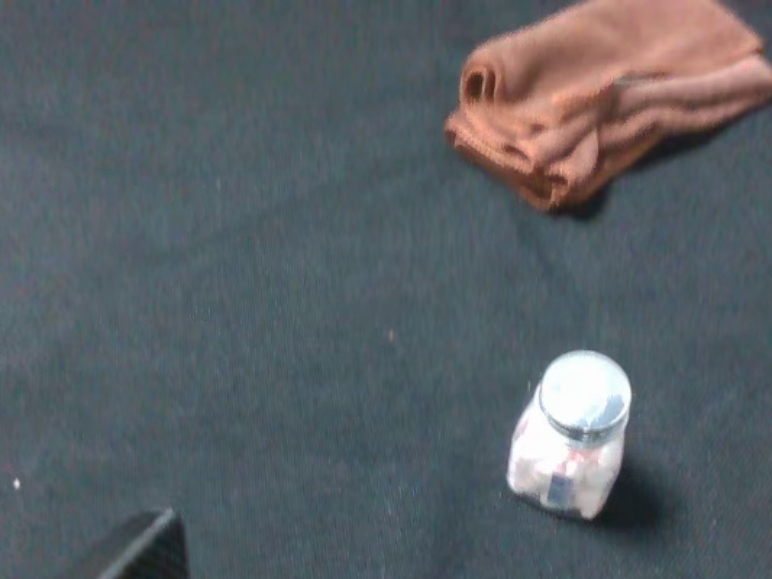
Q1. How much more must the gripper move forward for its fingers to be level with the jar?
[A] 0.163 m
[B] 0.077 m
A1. [A] 0.163 m

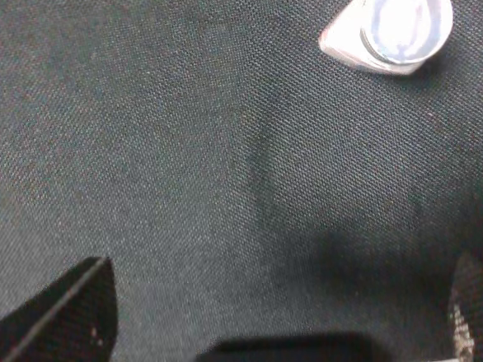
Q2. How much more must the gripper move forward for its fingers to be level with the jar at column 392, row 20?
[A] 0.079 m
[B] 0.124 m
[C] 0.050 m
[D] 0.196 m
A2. [A] 0.079 m

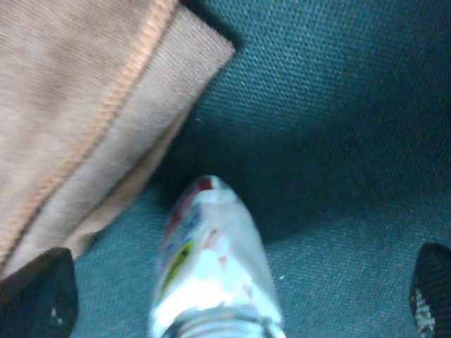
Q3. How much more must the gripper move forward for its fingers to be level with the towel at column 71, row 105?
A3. 0.024 m

